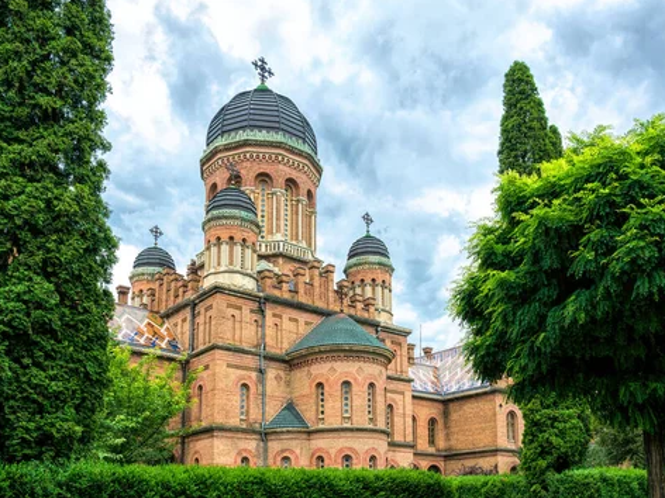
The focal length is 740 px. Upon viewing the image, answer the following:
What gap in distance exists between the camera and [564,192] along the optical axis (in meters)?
17.7

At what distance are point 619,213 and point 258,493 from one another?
12.2 meters

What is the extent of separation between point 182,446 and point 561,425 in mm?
17655

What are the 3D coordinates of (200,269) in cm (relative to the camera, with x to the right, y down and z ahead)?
(-741, 115, 4162)

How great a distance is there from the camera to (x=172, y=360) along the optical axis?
36.3 meters

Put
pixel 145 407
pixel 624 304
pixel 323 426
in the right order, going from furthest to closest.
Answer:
pixel 323 426 → pixel 145 407 → pixel 624 304

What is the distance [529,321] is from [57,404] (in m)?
10.9

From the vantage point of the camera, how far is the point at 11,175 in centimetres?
1694

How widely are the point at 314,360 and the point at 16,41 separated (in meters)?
21.0

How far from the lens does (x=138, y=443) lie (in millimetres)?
28422

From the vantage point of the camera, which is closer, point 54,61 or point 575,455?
point 54,61

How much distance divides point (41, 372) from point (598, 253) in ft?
40.7

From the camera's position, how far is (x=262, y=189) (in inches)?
1700

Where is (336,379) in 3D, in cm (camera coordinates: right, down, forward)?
(17, 602, 3397)

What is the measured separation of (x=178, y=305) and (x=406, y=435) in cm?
1449

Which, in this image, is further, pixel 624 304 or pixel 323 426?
pixel 323 426

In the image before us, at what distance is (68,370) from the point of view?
1669 centimetres

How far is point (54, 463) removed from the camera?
16.3m

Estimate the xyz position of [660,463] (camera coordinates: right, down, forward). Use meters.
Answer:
(8.22, 5.39, 18.22)

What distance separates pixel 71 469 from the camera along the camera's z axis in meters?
16.4

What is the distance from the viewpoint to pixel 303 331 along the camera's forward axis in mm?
37455

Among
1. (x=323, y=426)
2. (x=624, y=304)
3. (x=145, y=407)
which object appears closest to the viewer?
(x=624, y=304)

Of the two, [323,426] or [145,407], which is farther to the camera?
[323,426]
